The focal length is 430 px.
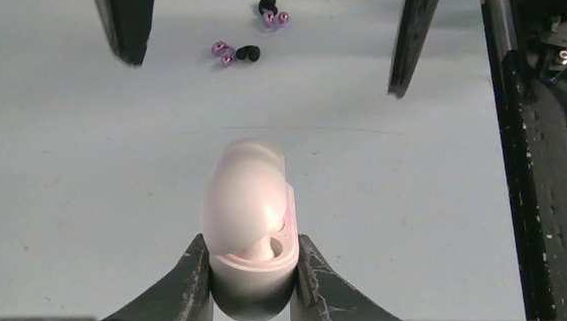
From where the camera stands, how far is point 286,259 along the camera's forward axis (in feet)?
0.36

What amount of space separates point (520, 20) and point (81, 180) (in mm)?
505

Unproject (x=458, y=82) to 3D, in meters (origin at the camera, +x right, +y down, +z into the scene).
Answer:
(0.187, -0.083, 0.480)

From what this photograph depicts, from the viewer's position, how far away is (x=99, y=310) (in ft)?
1.21

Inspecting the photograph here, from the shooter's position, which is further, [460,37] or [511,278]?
[460,37]

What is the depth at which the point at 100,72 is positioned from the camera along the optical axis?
0.49m

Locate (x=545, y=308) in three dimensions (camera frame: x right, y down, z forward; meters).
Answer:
(0.223, 0.127, 0.370)

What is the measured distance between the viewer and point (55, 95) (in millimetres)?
476

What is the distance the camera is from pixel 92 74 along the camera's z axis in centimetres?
48.9

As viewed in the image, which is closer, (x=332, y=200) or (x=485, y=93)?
(x=332, y=200)

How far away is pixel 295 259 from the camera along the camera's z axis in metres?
0.11

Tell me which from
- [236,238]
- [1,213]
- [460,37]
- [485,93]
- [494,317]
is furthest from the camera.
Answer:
[460,37]

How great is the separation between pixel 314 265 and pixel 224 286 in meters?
0.02

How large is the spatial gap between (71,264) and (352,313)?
378 millimetres

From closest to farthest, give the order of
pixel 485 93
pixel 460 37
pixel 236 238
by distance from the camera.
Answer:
pixel 236 238 → pixel 485 93 → pixel 460 37

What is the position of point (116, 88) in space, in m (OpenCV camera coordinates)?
(-0.187, -0.080, 0.479)

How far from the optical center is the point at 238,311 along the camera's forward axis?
112mm

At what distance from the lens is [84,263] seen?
1.271ft

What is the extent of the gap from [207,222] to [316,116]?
359 millimetres

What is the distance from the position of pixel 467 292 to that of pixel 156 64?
395 millimetres

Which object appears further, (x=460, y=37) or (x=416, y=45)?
(x=460, y=37)

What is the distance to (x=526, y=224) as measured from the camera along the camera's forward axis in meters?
0.41

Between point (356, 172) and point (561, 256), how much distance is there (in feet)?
0.64
